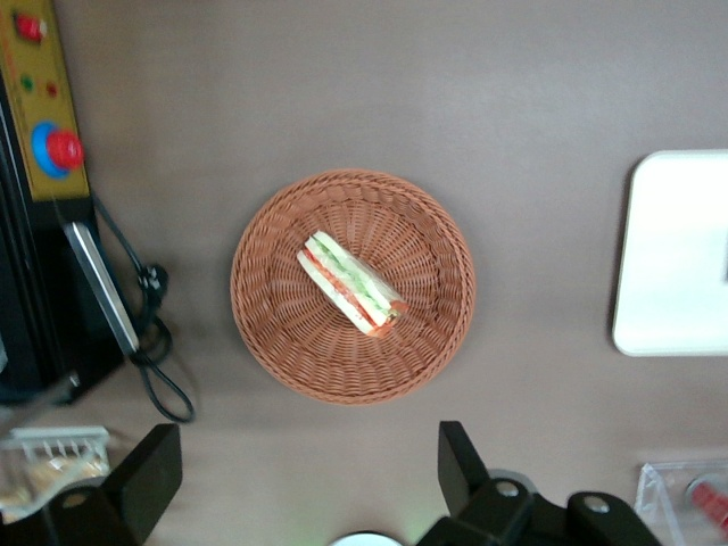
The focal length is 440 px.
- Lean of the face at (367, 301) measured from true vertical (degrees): 54
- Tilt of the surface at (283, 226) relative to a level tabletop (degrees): 60
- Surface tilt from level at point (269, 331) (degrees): 58
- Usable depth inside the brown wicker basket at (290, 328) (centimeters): 5
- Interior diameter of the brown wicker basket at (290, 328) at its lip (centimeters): 28
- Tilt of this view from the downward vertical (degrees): 13
